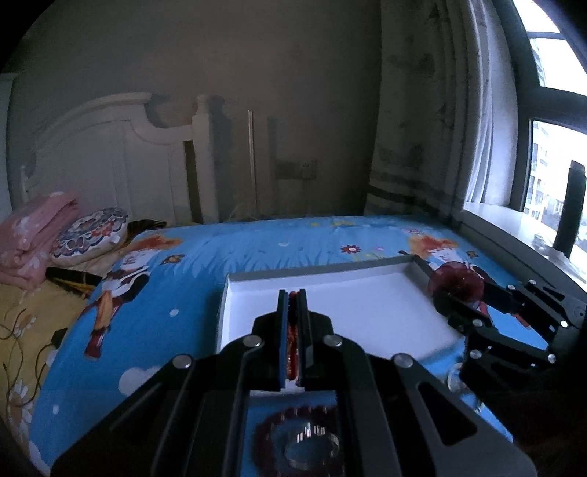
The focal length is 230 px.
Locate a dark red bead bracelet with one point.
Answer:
[266, 443]

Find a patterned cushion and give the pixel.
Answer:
[90,235]

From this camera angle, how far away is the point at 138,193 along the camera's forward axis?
854 mm

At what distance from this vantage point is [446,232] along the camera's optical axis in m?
0.500

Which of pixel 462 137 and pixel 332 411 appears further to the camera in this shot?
pixel 462 137

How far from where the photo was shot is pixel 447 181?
1.675 ft

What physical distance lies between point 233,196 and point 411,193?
0.723m

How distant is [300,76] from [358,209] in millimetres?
687

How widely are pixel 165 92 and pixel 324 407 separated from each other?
1.135 metres

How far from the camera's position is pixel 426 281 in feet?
0.983

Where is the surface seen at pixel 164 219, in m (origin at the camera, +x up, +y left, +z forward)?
(0.102, 0.593, 0.929)

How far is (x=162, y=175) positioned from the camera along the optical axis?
844mm

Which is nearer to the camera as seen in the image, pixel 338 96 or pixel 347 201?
pixel 338 96

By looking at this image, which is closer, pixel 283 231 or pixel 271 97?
pixel 283 231

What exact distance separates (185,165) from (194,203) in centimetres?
17.4

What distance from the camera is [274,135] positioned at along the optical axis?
2.901ft

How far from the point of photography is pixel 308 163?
3.120 ft

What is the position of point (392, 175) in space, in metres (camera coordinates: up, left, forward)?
(0.229, -0.347, 0.709)

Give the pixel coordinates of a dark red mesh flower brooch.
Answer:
(457, 284)

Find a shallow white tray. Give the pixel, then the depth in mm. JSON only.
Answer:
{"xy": [367, 312], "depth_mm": 263}

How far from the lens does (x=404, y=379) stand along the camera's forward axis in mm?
52
